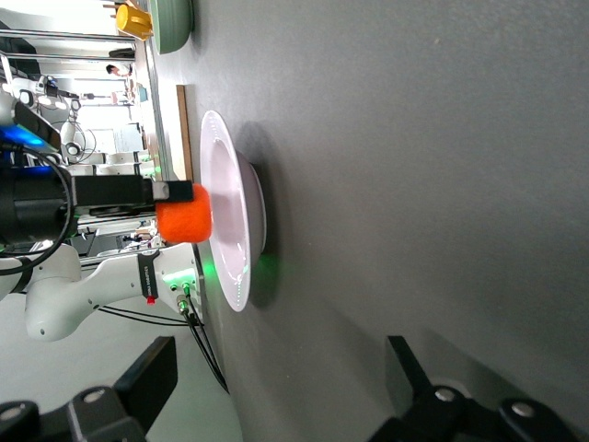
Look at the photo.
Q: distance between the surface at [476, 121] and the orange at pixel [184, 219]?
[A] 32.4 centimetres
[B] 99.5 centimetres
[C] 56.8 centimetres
A
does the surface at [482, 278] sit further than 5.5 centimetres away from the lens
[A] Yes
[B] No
A
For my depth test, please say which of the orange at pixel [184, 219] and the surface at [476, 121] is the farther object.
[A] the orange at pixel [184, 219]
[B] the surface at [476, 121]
A
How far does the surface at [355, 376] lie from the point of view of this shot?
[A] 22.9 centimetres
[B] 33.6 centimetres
A
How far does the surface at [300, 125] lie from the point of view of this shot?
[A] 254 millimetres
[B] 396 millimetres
A
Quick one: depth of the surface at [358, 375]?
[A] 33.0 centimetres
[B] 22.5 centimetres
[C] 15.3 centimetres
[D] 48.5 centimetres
B
